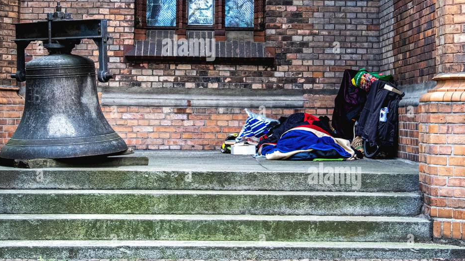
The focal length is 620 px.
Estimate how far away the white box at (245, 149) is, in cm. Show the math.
Edge pixels: (230, 148), (256, 149)
Actual span ~ 31.5 cm
Apparent span = sqrt((256 - 230)**2 + (149 - 148)**2) = 26 px
Distance = focal length * actual span / apparent span = 620 * 31.5 / 26 = 751.2 cm
